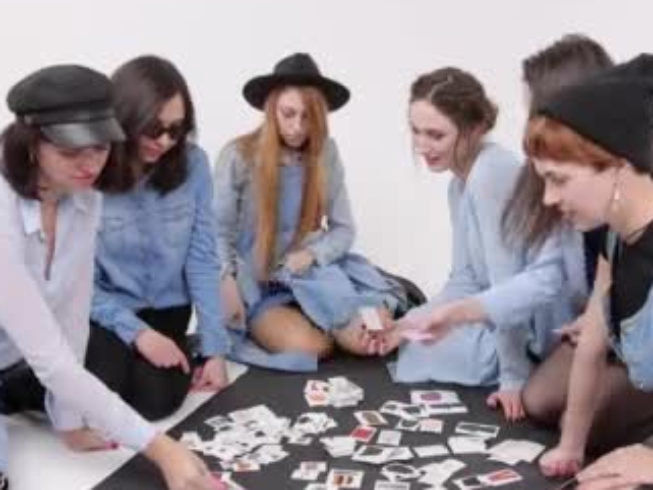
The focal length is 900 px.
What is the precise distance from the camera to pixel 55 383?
2.54 metres

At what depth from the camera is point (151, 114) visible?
9.76ft

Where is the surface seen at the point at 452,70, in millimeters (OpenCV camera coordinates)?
(461, -638, 3261)

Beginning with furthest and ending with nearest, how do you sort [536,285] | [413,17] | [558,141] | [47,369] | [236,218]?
[413,17]
[236,218]
[536,285]
[47,369]
[558,141]

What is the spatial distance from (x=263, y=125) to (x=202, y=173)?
1.41 feet

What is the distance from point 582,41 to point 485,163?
0.59 meters

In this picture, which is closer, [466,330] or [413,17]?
[466,330]

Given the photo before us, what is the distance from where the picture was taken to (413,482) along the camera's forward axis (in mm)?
2780

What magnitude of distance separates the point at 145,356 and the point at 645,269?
1.88 m

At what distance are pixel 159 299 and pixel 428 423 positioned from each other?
1170 mm

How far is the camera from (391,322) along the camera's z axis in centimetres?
378

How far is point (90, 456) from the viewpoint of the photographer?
119 inches

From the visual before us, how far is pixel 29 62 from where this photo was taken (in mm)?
5093

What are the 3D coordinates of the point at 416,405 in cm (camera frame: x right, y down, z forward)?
(33, 60, 333)

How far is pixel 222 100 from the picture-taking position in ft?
16.5

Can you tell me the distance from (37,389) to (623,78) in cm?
226

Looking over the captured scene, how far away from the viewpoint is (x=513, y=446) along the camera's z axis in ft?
9.79

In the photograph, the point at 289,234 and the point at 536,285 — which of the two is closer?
the point at 536,285

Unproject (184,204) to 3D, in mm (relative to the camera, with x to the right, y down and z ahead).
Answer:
(-538, -154, 3431)

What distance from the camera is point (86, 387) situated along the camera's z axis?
99.7 inches

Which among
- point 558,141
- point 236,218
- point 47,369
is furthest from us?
point 236,218

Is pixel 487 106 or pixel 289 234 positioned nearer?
pixel 487 106

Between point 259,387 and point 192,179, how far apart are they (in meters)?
0.85
